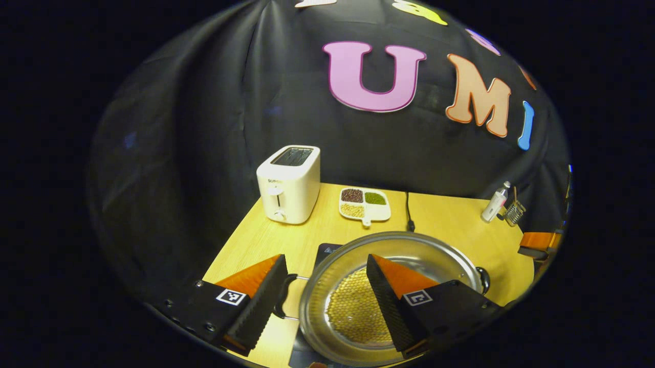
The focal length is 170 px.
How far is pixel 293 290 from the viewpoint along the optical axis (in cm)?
26.3

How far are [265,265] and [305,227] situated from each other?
12.64 inches

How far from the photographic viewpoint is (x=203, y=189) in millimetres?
465

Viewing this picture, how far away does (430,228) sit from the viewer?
0.415 m

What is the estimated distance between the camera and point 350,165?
57.1 cm

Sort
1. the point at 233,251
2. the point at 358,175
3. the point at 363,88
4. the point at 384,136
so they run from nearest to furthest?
the point at 233,251
the point at 363,88
the point at 384,136
the point at 358,175

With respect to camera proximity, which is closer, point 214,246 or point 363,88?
point 363,88

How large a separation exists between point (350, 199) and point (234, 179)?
48.1 cm

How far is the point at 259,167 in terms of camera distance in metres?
0.387

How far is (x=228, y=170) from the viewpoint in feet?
1.865

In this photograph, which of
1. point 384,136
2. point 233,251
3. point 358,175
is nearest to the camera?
point 233,251

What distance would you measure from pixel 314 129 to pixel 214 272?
1.857ft

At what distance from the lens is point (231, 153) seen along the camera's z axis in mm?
553

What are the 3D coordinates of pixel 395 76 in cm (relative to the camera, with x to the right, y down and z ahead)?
(20.4, -38.0, 35.8)

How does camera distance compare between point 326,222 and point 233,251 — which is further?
point 326,222

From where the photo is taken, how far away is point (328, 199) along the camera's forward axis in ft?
1.779

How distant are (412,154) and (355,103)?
10.44 inches

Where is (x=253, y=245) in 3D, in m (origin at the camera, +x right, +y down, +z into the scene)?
(-0.191, 0.170, 0.363)

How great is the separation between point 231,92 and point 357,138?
1.663ft

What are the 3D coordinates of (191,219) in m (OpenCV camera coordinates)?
(-0.483, 0.128, 0.416)

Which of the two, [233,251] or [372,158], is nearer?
[233,251]

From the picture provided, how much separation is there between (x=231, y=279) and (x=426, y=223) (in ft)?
1.694

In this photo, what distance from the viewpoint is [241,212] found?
0.696 m
